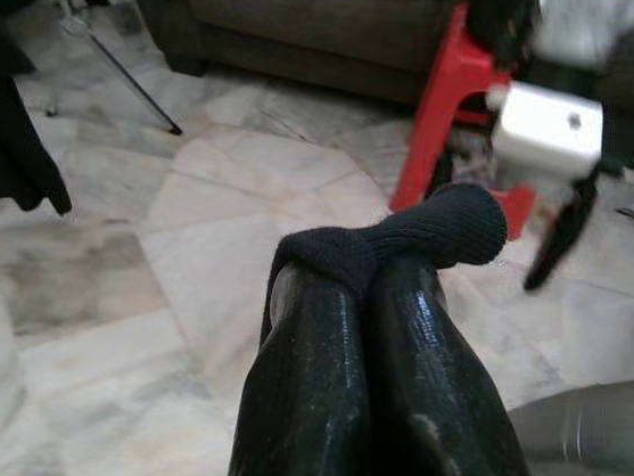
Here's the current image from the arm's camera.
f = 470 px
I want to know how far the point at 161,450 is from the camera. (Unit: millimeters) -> 818 mm.
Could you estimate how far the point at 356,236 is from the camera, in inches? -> 3.5 in.
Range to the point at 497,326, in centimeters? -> 97.6 cm.
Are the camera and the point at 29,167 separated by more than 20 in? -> Yes.
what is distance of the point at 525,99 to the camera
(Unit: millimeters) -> 237 mm.
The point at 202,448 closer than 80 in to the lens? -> Yes.
